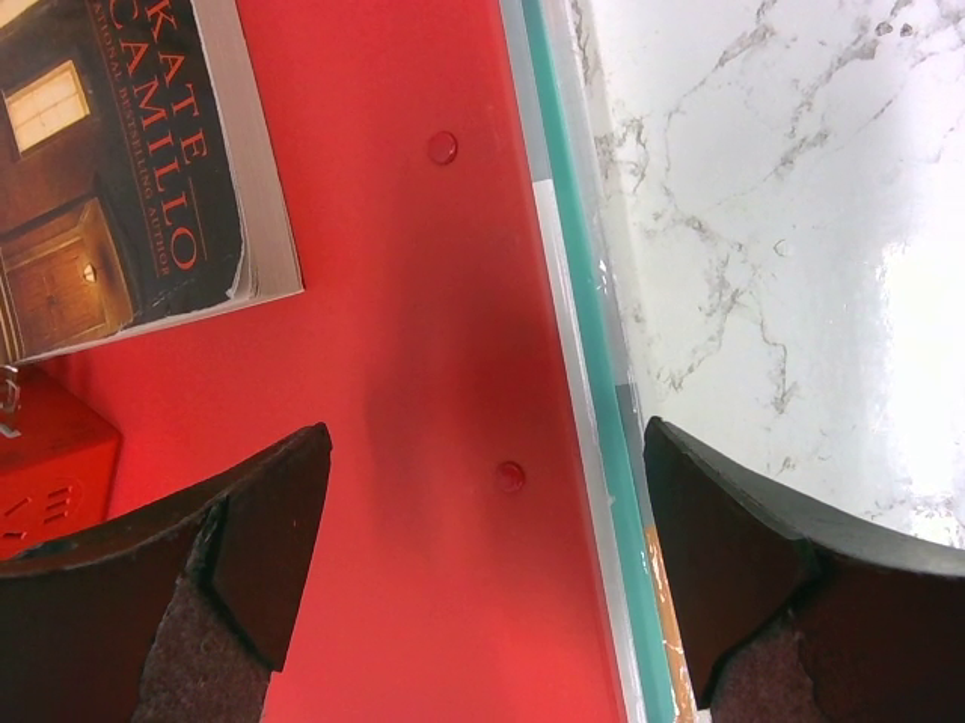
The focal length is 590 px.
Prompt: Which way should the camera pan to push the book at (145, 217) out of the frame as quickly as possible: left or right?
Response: Right.

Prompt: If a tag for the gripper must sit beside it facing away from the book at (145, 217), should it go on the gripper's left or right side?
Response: Right.

